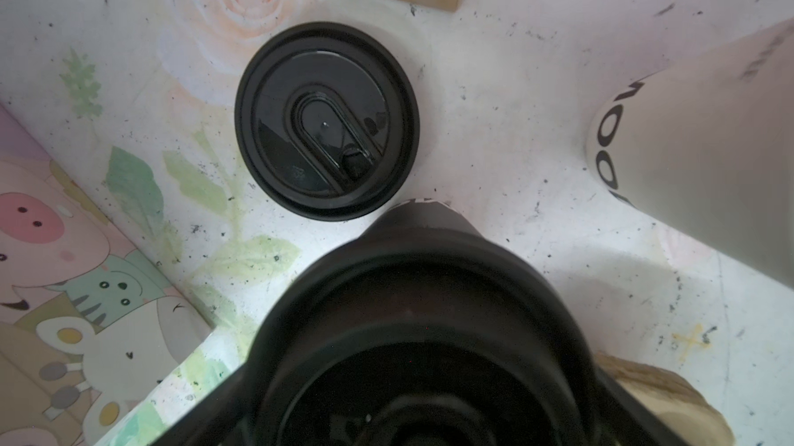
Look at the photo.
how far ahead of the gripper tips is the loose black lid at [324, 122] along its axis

It's 73 mm.

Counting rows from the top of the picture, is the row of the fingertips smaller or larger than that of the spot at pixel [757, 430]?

The row number is smaller for the fingertips.

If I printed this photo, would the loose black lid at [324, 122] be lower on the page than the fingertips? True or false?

False.

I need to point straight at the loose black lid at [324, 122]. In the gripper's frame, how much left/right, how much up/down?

It's 44 mm left and 53 mm up.

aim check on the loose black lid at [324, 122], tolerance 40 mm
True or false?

false

